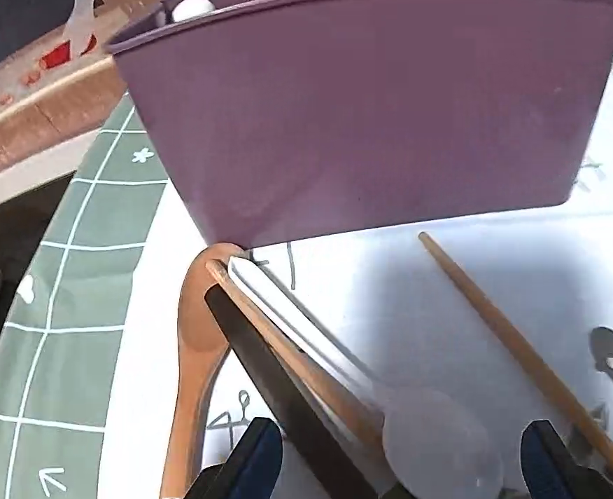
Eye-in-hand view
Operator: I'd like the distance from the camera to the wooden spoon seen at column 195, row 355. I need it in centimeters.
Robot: Roughly 16.2 centimeters.
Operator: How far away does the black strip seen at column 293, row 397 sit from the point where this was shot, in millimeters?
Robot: Roughly 142 millimeters.
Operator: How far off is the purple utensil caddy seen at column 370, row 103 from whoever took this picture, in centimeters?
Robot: Roughly 14.2 centimeters.
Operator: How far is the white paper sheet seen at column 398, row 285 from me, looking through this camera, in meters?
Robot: Roughly 0.165 meters.
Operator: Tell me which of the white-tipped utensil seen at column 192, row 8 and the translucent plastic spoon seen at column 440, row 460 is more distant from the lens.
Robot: The white-tipped utensil.
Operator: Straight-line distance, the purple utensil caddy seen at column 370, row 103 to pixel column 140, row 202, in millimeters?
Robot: Roughly 151 millimeters.
